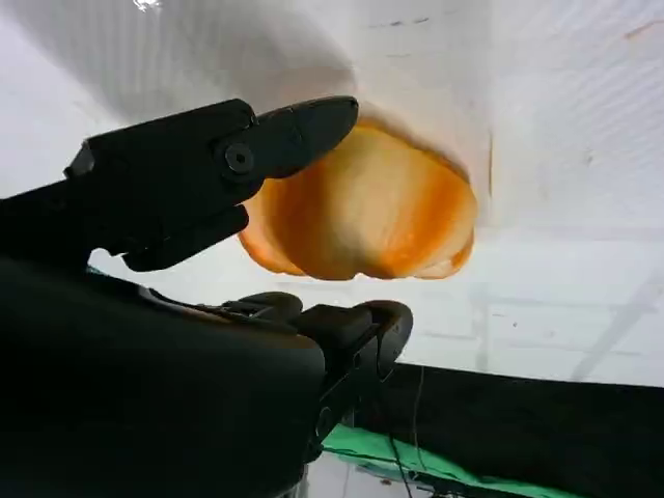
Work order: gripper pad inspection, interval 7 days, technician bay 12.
[request] At what distance from the camera does the roll at (363, 206) appear, in millimetres? A rough figure will do. Just the number.
[reply] 145
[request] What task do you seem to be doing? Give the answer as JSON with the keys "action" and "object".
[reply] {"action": "grasping", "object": "bread roll"}
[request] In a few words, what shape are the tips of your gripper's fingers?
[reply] Rounded, blunt tips
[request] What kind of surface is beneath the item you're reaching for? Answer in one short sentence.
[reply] It's a pale, whitish surface with some marks on it.
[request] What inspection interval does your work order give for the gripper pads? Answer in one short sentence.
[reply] The inspection interval is 7 days.
